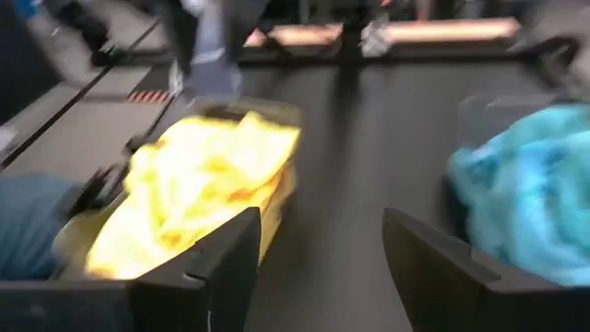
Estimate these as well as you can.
Along the line the hand is pointing, how far ahead of the fingertips does the bright yellow microfiber towel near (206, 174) lie in inches? Tell me briefly. -> Around 6.8 in to go.
How far laterally do the gripper fingers have to travel to be aligned with the bright yellow microfiber towel in inches? Tell me briefly. -> Should be 3.9 in left.
